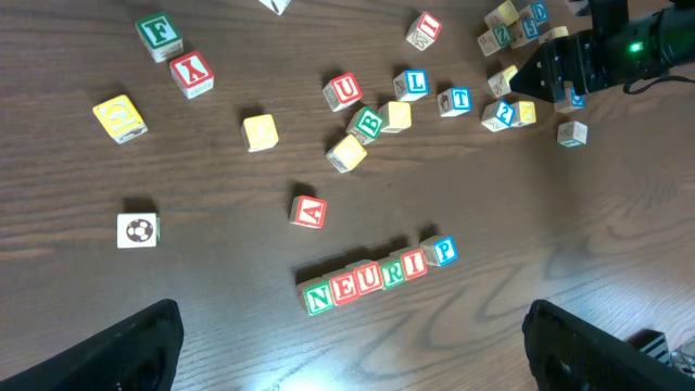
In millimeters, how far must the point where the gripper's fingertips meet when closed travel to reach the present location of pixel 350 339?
347

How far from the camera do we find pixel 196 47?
0.38m

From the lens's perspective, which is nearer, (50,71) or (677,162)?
(50,71)

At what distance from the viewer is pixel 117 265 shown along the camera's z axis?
0.34 m

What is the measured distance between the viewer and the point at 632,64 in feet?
1.15

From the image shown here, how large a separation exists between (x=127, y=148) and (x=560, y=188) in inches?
23.75

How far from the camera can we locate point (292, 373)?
15.26 inches

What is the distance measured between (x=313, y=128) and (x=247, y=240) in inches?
5.86

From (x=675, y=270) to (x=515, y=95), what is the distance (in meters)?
0.49

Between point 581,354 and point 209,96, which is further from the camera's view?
point 209,96

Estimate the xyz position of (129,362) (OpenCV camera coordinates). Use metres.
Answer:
(-0.050, 0.038, 0.079)

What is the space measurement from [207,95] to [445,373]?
447 millimetres

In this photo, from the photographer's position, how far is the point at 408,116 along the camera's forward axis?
0.43m

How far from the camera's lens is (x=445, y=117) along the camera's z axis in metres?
0.49

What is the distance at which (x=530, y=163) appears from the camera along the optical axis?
54.4 centimetres

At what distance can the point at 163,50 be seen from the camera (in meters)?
0.35

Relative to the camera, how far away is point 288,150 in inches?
15.90

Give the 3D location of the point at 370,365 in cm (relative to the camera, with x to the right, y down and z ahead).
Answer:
(2.5, 20.4, 42.2)

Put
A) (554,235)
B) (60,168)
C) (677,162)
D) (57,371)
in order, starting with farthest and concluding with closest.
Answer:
1. (677,162)
2. (554,235)
3. (60,168)
4. (57,371)

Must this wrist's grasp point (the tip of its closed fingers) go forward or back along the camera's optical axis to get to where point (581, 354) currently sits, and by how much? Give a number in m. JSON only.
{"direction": "back", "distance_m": 0.025}

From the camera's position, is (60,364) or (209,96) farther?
(209,96)

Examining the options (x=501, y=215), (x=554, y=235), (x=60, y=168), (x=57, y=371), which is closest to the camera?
(x=57, y=371)

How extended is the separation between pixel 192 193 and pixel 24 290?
0.528ft

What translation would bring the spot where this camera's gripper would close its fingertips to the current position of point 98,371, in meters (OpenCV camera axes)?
(-0.050, 0.002, -0.025)

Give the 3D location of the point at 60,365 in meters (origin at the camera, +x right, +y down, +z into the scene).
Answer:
(-0.054, 0.031, 0.065)

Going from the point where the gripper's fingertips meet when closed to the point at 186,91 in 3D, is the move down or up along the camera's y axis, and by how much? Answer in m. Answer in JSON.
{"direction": "up", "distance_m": 0.138}

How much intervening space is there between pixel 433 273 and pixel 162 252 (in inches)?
12.68
